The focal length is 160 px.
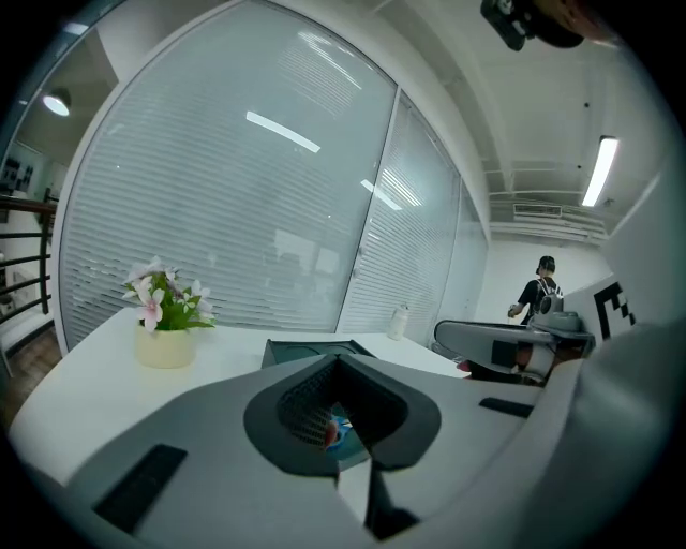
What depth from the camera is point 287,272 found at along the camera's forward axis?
54.9cm

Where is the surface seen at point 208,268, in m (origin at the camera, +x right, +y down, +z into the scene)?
(-0.399, -0.019, 0.404)

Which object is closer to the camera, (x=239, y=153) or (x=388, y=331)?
(x=239, y=153)

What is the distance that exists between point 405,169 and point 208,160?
0.956 metres

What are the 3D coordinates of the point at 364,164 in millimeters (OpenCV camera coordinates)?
(106, -508, 654)

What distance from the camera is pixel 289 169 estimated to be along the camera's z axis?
485mm

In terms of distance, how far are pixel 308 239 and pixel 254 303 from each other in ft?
0.959

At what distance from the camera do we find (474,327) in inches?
4.16

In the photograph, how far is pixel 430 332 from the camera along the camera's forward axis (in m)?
1.361

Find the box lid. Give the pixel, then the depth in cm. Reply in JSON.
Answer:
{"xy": [313, 349], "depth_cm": 36.7}

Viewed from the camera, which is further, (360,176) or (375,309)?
(375,309)

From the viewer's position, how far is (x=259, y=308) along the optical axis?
0.513m

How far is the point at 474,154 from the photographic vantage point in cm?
162.5

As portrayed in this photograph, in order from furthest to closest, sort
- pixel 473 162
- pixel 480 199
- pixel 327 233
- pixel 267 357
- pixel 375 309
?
pixel 480 199
pixel 473 162
pixel 375 309
pixel 327 233
pixel 267 357

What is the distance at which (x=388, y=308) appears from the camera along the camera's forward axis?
0.908m

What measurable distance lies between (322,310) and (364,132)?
852 mm

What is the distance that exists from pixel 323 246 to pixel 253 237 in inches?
9.93

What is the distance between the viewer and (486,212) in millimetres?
2169
